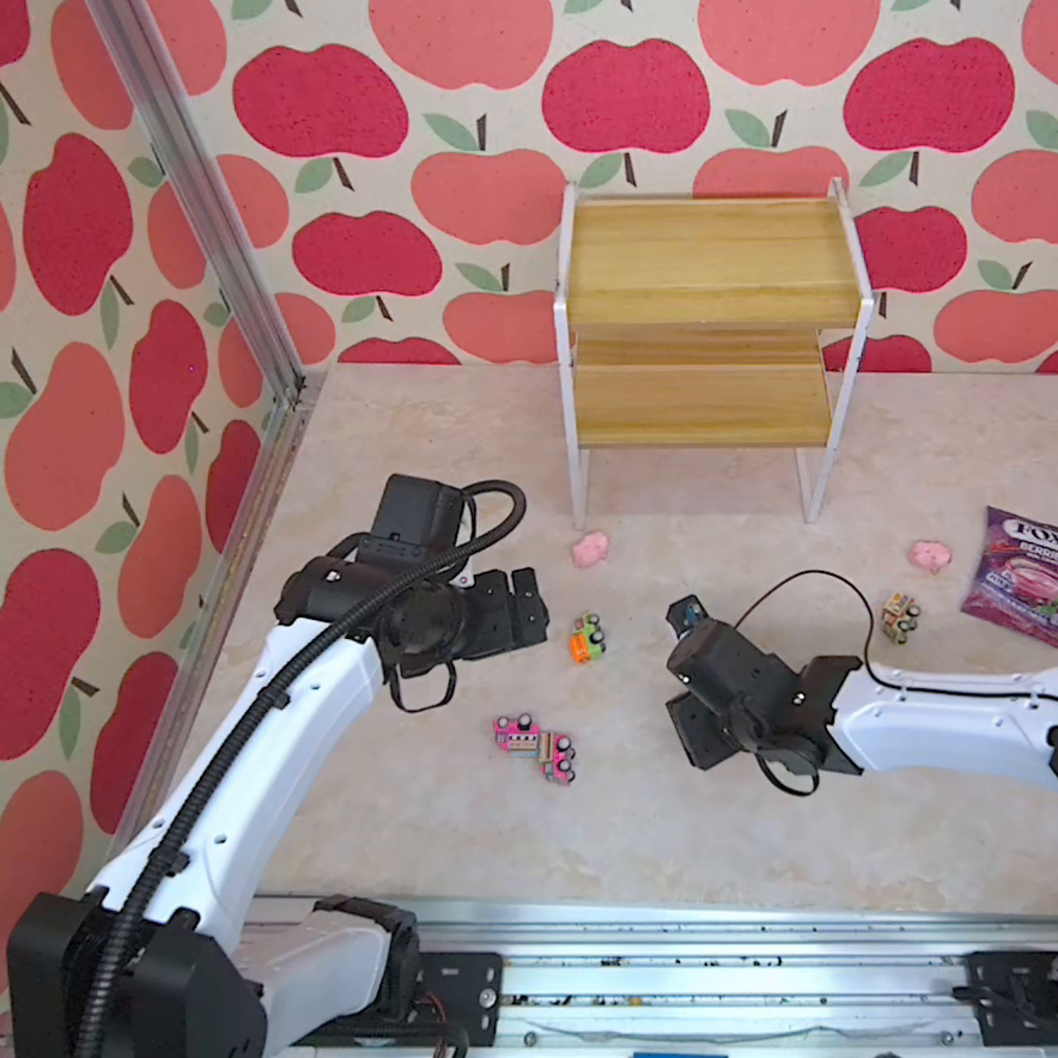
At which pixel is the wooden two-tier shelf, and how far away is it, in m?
(687, 323), 0.819 m
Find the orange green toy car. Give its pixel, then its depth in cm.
(587, 642), 95.2 cm
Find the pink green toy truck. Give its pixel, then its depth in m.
(557, 751), 0.874 m
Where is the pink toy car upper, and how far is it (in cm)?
(518, 736), 88.3 cm
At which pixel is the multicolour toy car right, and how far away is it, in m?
(899, 614), 0.970 m
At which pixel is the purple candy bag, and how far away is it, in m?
(1031, 577), 0.998 m
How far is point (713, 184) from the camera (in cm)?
105.6
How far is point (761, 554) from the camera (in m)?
1.056
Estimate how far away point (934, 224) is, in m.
1.094
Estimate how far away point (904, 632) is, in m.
0.965
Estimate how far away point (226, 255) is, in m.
1.080
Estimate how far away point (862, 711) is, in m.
0.611
